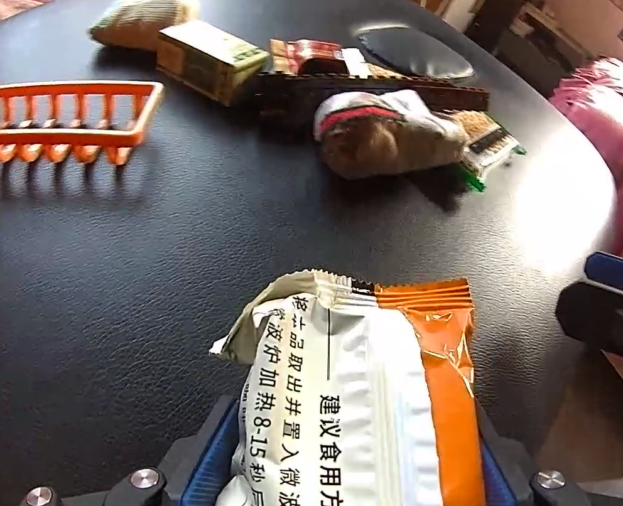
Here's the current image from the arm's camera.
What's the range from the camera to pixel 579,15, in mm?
1611 millimetres.
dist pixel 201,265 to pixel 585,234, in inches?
12.1 inches.
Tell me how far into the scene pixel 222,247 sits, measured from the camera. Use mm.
168 millimetres.
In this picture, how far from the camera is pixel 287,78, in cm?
20.7 centimetres.
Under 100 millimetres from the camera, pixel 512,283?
No.
